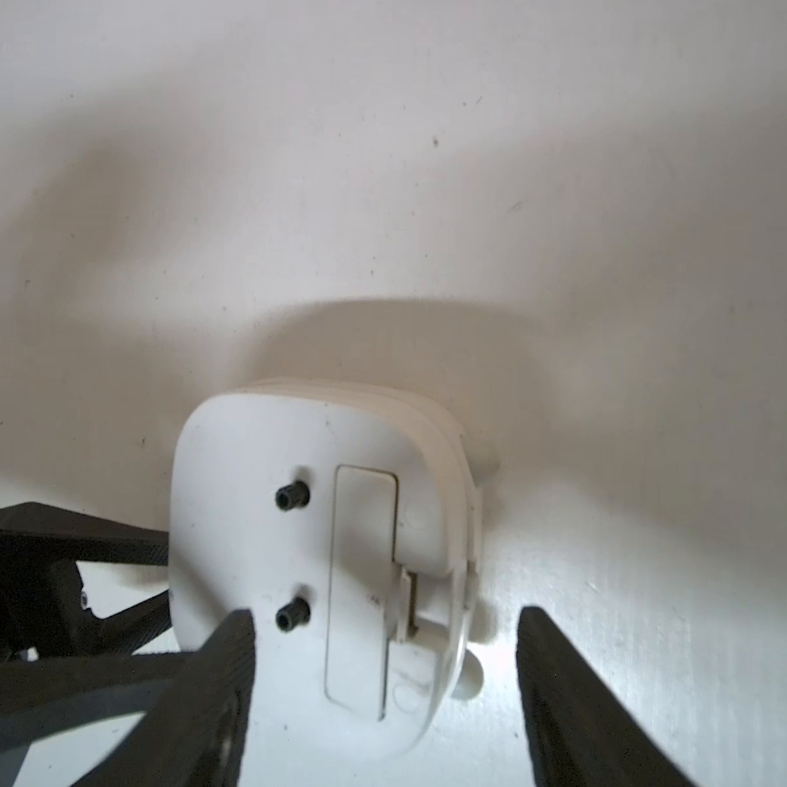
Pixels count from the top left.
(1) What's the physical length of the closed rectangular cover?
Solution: 5.6 cm
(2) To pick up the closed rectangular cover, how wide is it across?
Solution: 1.7 cm
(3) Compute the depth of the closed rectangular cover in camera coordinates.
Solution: 10.4 cm
